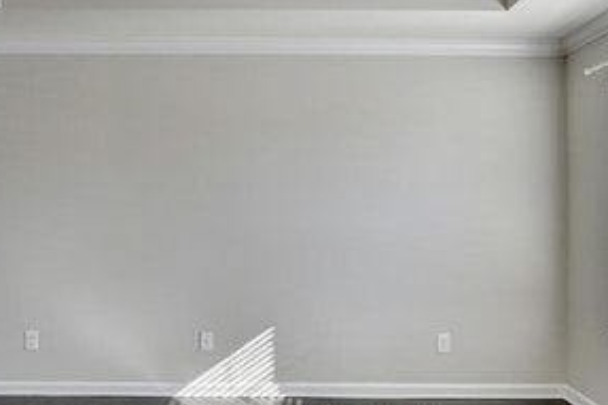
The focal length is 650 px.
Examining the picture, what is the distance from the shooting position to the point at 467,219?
440cm

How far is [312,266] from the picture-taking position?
14.4 feet

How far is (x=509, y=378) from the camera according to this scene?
14.4 ft

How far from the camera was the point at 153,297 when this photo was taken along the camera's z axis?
14.4ft

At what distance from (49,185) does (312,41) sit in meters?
2.03

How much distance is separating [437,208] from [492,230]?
0.41 m

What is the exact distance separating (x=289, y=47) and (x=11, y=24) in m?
1.76

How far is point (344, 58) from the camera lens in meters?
4.40

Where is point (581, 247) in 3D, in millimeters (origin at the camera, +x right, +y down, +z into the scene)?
(1812, 291, 4190)

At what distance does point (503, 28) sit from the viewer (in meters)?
4.10

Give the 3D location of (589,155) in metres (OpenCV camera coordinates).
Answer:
(1.81, -0.29, 4.08)

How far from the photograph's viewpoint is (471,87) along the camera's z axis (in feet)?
14.5

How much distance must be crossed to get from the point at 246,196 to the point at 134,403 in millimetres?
1550

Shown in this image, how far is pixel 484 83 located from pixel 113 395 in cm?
329

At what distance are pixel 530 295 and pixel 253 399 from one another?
2.01m

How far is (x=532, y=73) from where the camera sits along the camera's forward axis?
4433 millimetres

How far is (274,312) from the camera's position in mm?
4385

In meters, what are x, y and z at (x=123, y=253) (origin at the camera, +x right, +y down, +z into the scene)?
(-1.22, 0.35, 4.41)
